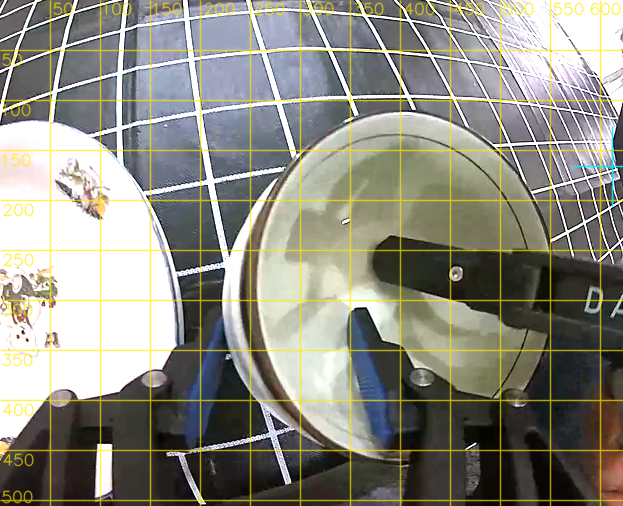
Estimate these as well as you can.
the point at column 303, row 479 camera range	0.15 meters.
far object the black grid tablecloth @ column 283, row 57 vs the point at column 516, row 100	The point at column 516, row 100.
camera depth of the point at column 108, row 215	0.12 meters.
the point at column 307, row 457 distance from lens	0.15 meters.
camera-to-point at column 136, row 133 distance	0.16 meters.
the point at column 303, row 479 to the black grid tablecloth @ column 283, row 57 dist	0.27 meters.
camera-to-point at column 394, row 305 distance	0.14 meters.
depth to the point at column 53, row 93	0.15 meters.
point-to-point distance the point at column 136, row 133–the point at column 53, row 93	0.08 meters.
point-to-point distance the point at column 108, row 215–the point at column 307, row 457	0.16 meters.
